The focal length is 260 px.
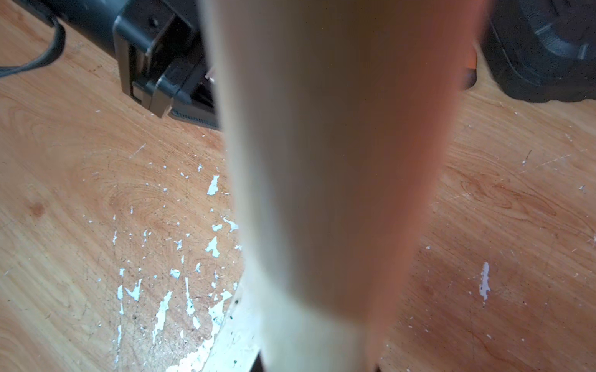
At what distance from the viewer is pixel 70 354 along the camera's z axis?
0.22 m

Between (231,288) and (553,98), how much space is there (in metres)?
0.35

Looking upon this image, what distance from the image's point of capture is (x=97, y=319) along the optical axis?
231 millimetres

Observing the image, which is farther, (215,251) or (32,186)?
(32,186)

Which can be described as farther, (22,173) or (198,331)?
(22,173)

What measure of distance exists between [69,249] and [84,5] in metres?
0.22

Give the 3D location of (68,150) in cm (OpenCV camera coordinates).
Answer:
(-24.3, -3.5, 29.1)

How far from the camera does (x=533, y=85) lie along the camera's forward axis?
0.741ft

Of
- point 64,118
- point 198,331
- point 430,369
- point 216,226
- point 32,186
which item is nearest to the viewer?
point 430,369

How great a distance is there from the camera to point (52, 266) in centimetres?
25.1

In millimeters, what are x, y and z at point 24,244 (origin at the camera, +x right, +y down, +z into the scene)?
(-257, 52, 261)

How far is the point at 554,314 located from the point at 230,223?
0.28 meters

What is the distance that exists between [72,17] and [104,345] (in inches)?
8.88

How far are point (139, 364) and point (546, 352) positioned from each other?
1.053 ft

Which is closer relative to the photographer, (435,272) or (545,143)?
(435,272)

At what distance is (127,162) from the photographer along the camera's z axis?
27.9 cm

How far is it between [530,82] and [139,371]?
410mm

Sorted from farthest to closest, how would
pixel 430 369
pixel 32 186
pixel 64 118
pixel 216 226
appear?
pixel 64 118
pixel 32 186
pixel 216 226
pixel 430 369

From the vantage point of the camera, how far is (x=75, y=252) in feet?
0.83

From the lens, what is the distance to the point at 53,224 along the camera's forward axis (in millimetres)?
264

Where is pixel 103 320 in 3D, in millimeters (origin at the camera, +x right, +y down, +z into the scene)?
(-164, 107, 230)

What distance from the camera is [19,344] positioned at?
23.1cm

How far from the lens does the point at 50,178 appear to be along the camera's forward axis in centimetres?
28.1
